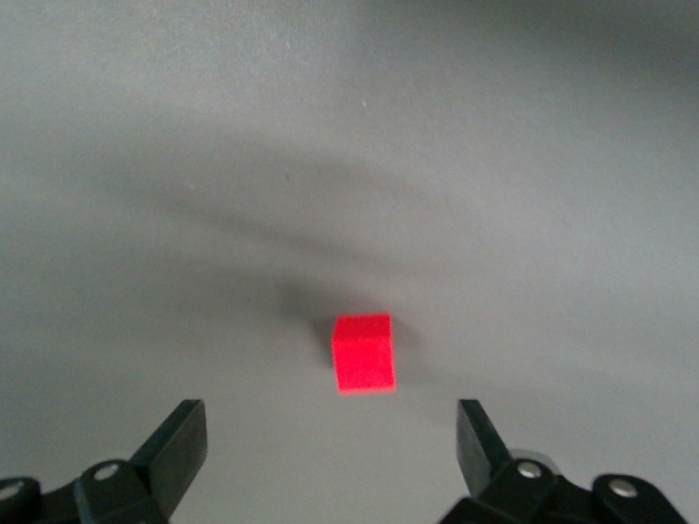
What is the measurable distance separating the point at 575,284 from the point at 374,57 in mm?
183

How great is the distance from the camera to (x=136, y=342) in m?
0.30

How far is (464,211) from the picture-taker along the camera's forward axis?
25.8 centimetres

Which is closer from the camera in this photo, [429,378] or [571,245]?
[571,245]

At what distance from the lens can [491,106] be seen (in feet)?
0.79

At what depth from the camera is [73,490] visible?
101 millimetres

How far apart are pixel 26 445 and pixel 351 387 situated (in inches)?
10.57

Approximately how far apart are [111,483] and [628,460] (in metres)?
0.34

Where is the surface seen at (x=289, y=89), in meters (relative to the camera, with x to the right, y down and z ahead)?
(-0.034, -0.099, 0.245)

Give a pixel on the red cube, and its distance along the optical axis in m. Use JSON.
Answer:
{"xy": [365, 353], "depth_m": 0.252}

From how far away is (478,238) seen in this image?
263 millimetres

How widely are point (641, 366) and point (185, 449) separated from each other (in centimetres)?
28.5

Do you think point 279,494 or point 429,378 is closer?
point 429,378

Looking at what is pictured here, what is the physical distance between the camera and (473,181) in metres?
0.25

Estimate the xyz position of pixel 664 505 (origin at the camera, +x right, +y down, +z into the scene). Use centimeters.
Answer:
(6.7, 5.2, 9.0)

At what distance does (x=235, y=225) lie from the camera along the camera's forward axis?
0.882ft

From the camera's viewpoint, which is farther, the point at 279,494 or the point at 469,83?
the point at 279,494

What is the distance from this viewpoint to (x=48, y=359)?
12.00 inches
